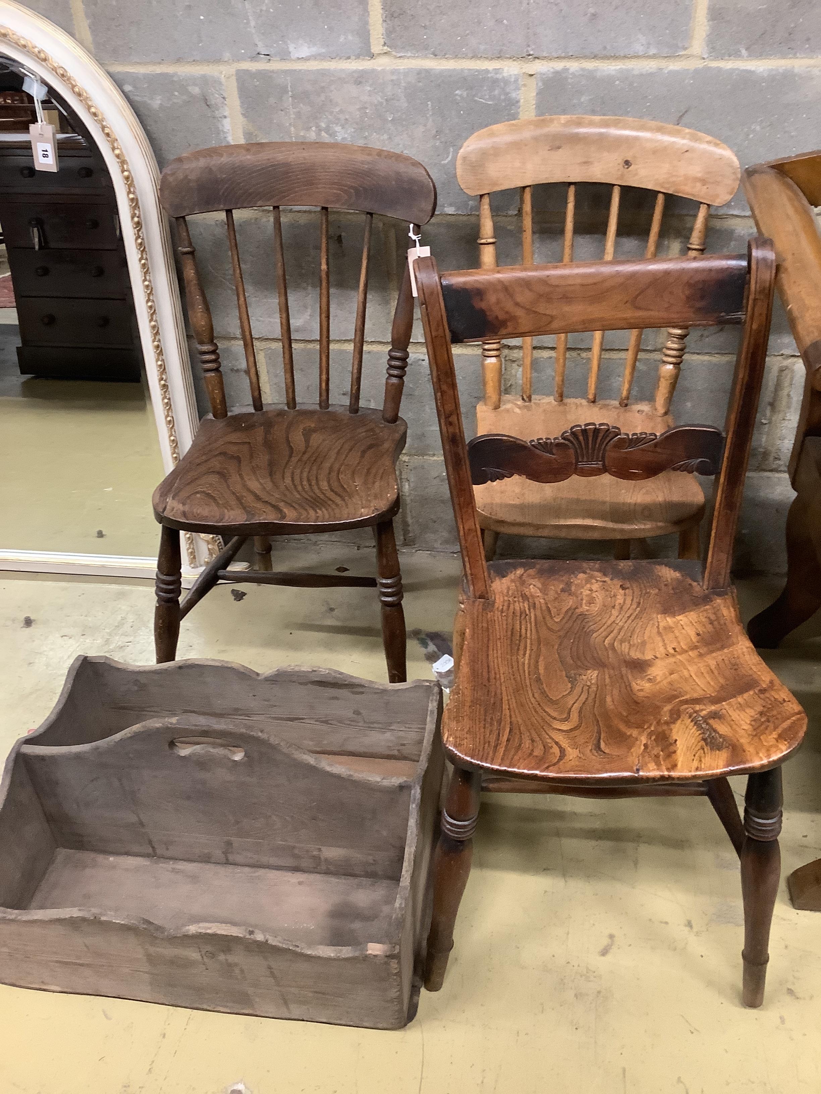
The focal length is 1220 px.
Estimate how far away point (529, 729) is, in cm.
148.7
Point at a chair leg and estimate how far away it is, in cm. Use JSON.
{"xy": [759, 875], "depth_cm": 154.5}
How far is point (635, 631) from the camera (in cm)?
165.4
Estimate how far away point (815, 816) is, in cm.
193.1
